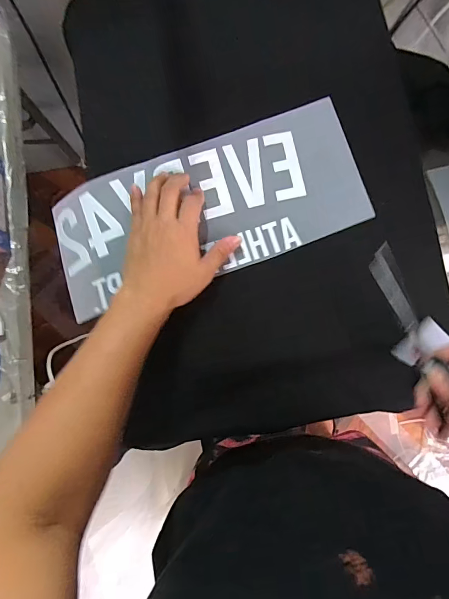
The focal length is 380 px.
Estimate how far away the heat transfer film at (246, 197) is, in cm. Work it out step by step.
Edges: (61, 261), (354, 158)
Physical size: about 37.5 cm
Size in the image = sqrt((354 - 61)^2 + (261 - 158)^2) = 311 px
Distance = focal length * physical size / size in the image = 380 * 37.5 / 311 = 45.8 cm
